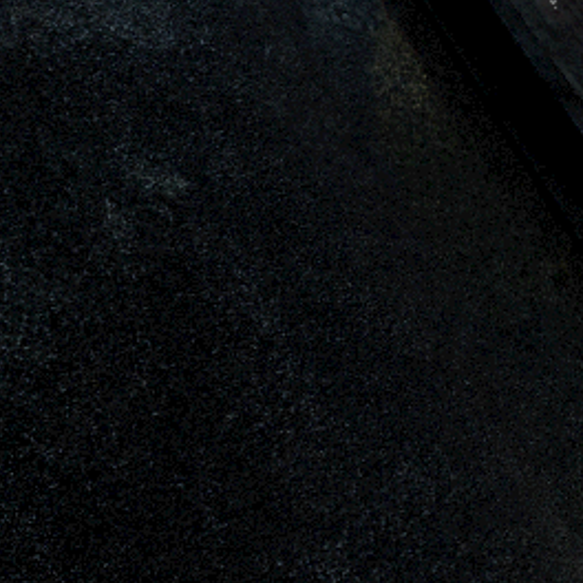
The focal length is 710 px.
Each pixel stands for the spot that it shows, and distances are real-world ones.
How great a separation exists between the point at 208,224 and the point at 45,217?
22.6 inches

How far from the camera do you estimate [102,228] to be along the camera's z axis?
257cm

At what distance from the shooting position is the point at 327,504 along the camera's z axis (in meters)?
2.36

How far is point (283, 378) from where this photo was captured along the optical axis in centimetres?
256

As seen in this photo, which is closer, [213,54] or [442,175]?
[213,54]

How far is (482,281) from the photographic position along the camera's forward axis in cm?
342

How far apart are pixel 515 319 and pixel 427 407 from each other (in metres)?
0.88

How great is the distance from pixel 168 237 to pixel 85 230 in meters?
0.29

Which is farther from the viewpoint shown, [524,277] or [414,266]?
[524,277]

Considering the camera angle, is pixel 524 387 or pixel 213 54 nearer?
pixel 524 387

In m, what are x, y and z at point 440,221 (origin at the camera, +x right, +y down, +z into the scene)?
(0.77, -0.36, 3.53)

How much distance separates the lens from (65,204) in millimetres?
2559

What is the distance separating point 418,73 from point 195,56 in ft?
5.15

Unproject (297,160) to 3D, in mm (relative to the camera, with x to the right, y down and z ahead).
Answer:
(43, -608, 3263)

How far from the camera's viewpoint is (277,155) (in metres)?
3.22

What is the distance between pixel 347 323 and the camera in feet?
9.35

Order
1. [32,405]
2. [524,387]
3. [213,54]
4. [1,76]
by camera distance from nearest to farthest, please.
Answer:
[32,405]
[1,76]
[524,387]
[213,54]

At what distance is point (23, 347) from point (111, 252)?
0.46m

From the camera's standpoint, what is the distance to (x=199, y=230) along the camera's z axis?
2.77 meters

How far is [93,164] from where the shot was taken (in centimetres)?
271

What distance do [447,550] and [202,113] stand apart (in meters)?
2.03

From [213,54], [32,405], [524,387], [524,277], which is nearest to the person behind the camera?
[32,405]

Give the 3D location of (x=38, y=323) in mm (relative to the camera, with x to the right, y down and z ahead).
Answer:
(-727, 88, 2280)
